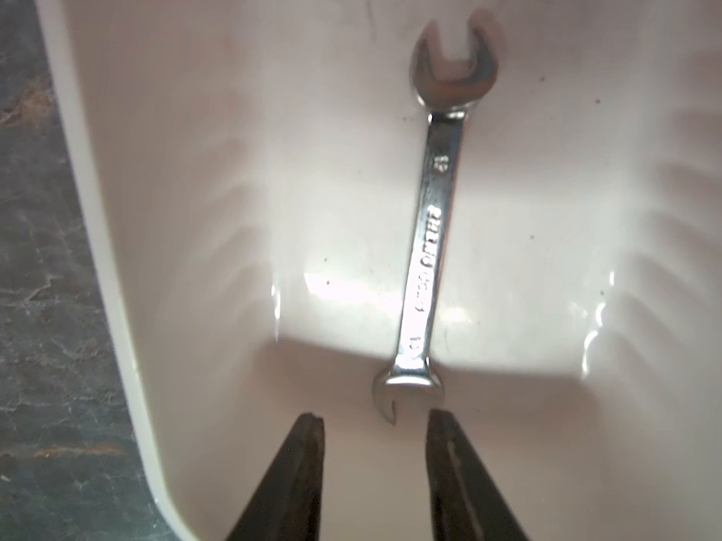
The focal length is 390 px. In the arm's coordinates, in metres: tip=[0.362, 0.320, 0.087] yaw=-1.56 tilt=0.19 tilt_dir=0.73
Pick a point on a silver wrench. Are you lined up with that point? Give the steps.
Silver wrench: pixel (431, 234)
Spot straight below the gripper: (393, 295)
Gap right in the picture ≈ 0.014 m
Gap up in the picture ≈ 0.025 m
Picture right, in the arm's axes = (cos(yaw), sin(yaw)) = (cos(-1.56), sin(-1.56)) = (0.011, -1.000)
Picture up, in the arm's axes = (-sin(yaw), cos(yaw)) = (1.000, 0.011)
Move = gap right × picture right + gap up × picture up = 0.014 × (0.011, -1.000) + 0.025 × (1.000, 0.011) = (0.025, -0.014) m
Goal = tip + move = (0.362, 0.320) + (0.025, -0.014) = (0.387, 0.306) m
Distance to move = √(0.025² + (-0.014)²) = 0.029 m
Lined up (within 0.02 m)? 0.029 ≥ 0.02, so no
